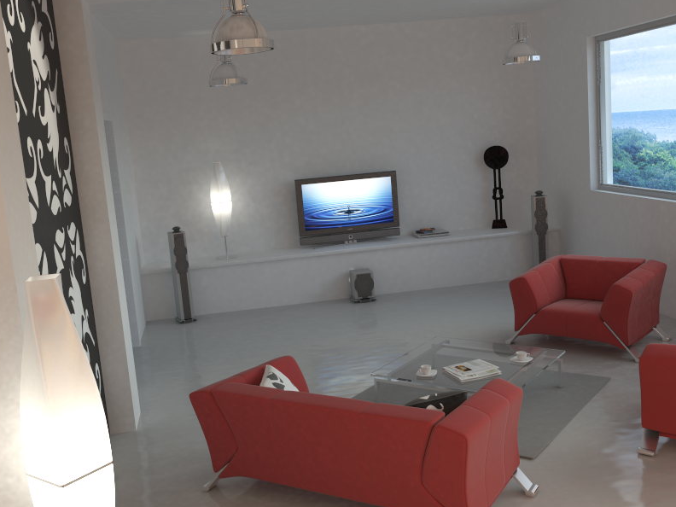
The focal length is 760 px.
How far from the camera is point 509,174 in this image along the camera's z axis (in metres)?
10.6

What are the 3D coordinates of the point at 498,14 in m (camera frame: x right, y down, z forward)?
(2.15, -3.19, 10.18)

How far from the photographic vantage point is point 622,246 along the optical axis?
866cm

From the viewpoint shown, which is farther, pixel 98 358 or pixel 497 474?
pixel 98 358

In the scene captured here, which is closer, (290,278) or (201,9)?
(201,9)

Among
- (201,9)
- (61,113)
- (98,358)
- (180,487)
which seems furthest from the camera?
(201,9)

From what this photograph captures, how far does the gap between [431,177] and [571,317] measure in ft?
13.1

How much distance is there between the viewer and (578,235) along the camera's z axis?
9.69m

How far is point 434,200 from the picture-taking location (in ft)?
34.4

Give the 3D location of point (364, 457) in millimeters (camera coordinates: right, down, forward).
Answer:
(139, 1092, 4073)

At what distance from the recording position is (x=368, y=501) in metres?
4.19

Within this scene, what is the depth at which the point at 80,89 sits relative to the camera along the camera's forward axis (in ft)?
17.9

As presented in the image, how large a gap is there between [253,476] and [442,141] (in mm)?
6772

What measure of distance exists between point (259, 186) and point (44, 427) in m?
7.56

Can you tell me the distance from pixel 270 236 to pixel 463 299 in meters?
2.71

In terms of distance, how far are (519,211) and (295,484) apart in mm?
7168

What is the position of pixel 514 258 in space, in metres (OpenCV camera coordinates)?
(2.35, 0.06, 10.19)

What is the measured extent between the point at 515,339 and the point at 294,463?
12.4ft

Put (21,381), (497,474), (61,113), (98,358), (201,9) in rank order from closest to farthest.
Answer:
1. (21,381)
2. (497,474)
3. (61,113)
4. (98,358)
5. (201,9)

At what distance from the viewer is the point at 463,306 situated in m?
8.97

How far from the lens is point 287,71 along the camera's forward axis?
989 cm

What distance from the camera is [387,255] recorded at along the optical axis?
988cm

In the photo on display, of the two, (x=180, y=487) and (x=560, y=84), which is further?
(x=560, y=84)
